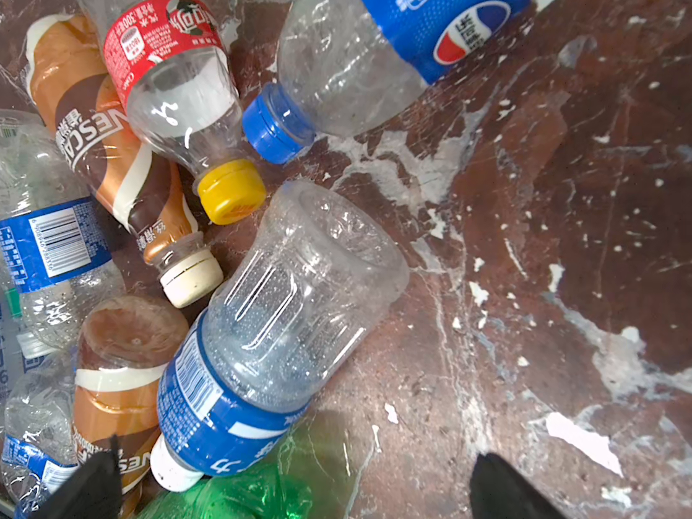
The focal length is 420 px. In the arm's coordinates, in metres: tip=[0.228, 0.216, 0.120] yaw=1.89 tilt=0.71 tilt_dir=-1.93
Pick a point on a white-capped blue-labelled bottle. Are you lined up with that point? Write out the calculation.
White-capped blue-labelled bottle: pixel (319, 280)
Spot straight below the gripper: (423, 343)
Gap right in the picture: about -0.019 m
Gap up in the picture: about 0.033 m
Picture right, in the arm's axes = (cos(yaw), sin(yaw)) = (cos(1.89), sin(1.89)) = (-0.314, 0.949)
Picture up, in the arm's axes = (-sin(yaw), cos(yaw)) = (-0.949, -0.314)
Move = gap right * picture right + gap up * picture up = -0.019 * (-0.314, 0.949) + 0.033 * (-0.949, -0.314) = (-0.025, -0.028) m
Goal = tip + move = (0.228, 0.216) + (-0.025, -0.028) = (0.203, 0.188) m
Length of the move = sqrt((-0.025)^2 + (-0.028)^2) = 0.038 m
Lined up (within 0.02 m)? 0.038 >= 0.02, so no
